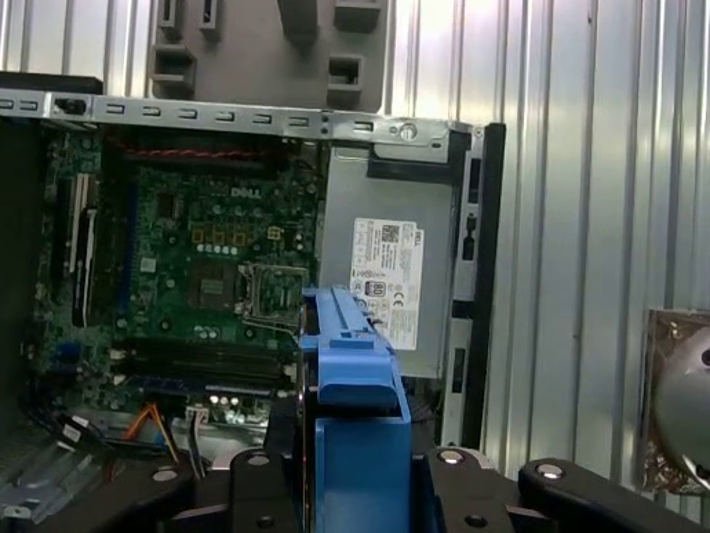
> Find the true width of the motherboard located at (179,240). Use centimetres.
23.8 centimetres
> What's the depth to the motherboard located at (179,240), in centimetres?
47.9 centimetres
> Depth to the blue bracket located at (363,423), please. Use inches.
4.9 inches
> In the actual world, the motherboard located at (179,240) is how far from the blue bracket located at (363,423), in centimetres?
37.8 centimetres
